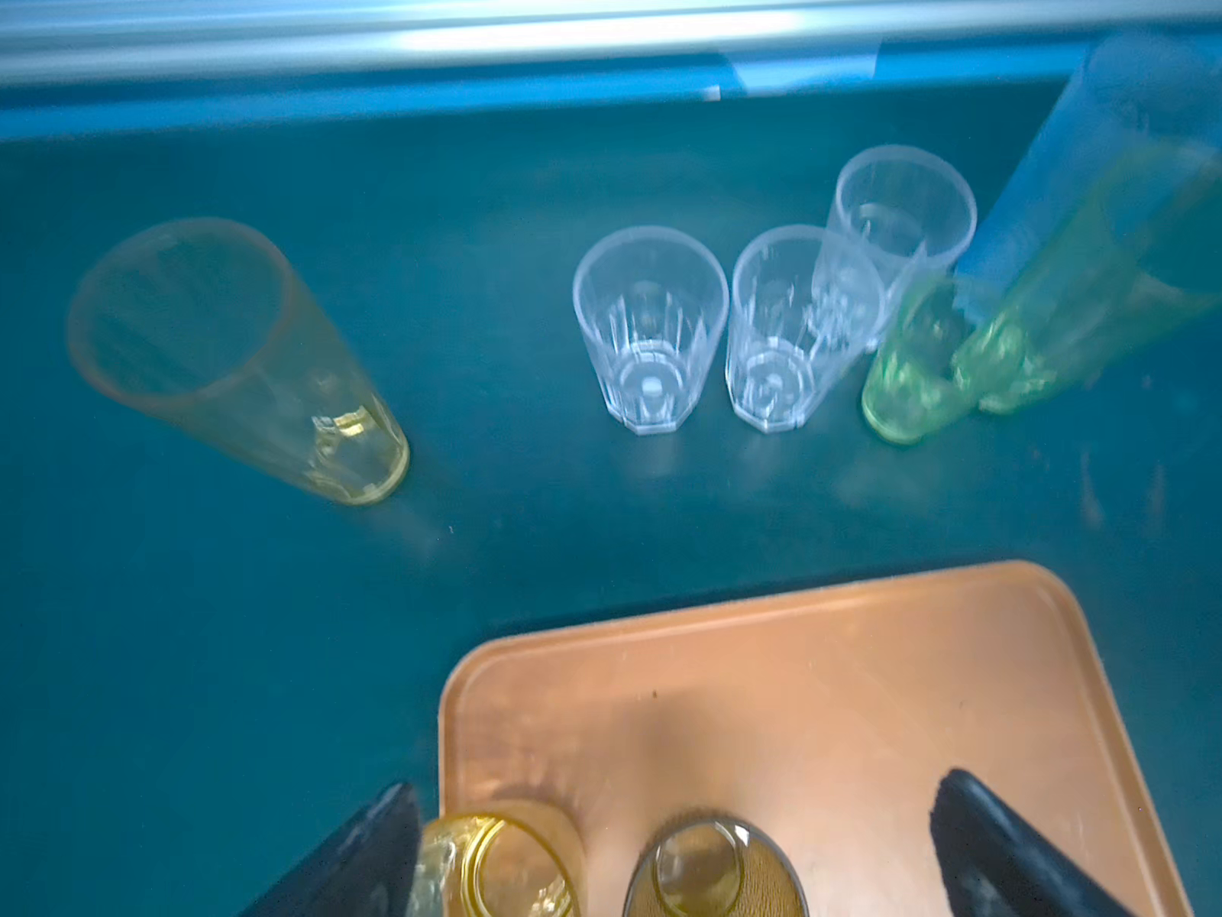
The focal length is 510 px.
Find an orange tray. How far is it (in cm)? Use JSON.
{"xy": [797, 711], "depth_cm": 29.2}
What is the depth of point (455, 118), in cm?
42.2
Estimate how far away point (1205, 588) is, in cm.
33.0
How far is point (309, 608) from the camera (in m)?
0.300
